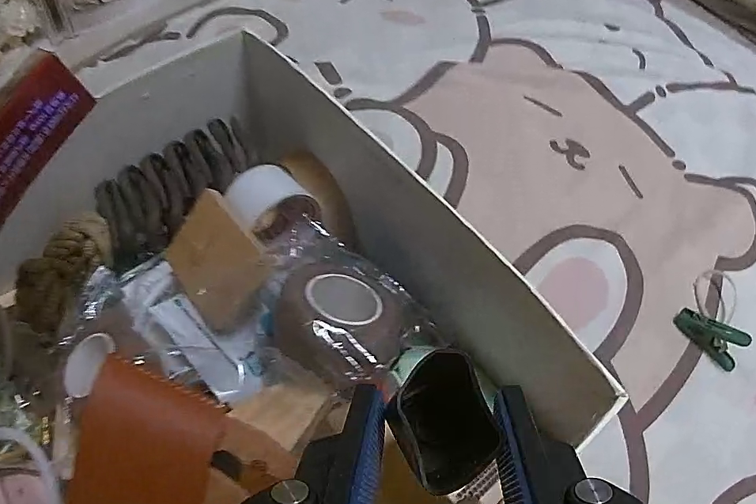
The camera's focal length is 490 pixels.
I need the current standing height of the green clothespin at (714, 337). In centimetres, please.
About 3.1 centimetres
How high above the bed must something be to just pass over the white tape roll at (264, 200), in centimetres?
About 9.7 centimetres
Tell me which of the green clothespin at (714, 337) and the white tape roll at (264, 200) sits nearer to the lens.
The white tape roll
